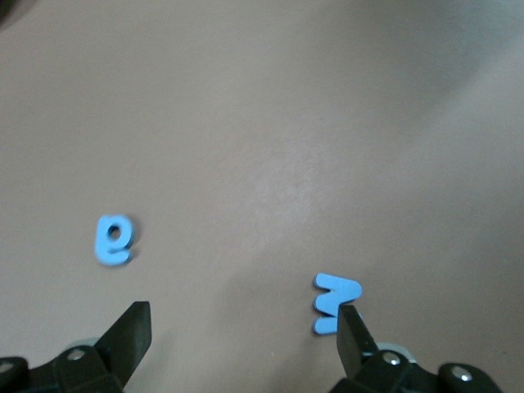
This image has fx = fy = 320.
After going 9.8 cm forward, am I still short of the blue zigzag letter @ (346,290)? Write 1 for yes and 0 for no.

0

Relative to my gripper, is the blue zigzag letter @ (346,290) on the left or the right? Reply in plain English.

Pretty sure it's right.

